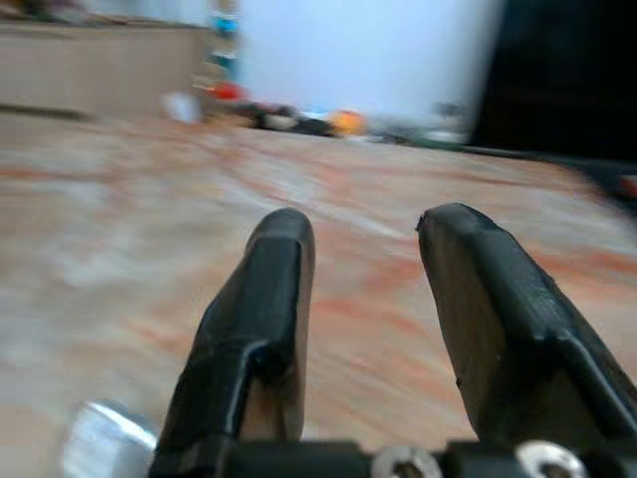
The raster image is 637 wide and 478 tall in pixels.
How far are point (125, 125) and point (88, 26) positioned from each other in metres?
0.254

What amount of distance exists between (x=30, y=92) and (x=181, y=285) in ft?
2.624

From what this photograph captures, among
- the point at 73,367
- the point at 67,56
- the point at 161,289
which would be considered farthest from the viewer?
the point at 67,56

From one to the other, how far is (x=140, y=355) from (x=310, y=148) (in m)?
0.617

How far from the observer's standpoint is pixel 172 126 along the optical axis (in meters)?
0.849

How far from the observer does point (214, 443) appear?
0.057m

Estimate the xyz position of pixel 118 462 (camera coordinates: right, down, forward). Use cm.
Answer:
(-9.2, 10.5, 18.4)

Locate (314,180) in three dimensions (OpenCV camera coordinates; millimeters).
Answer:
(-7, -75, 567)

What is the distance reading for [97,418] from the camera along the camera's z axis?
0.207 metres

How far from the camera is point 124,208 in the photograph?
452 millimetres

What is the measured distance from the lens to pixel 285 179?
56.3 centimetres

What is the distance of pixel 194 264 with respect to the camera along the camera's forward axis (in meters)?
0.355

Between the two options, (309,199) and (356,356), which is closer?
(356,356)

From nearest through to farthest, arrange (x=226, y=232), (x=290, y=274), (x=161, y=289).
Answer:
(x=290, y=274) < (x=161, y=289) < (x=226, y=232)

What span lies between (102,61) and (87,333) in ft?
2.669

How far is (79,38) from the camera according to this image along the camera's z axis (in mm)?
840

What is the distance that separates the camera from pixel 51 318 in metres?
0.284

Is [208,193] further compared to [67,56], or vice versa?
[67,56]

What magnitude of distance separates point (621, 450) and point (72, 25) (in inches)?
44.02

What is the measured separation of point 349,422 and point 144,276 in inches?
8.33

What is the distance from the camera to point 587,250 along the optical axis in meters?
0.420

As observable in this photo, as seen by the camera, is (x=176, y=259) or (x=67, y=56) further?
(x=67, y=56)

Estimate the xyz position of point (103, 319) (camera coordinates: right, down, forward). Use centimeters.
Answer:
(-15.3, 6.0, 28.6)
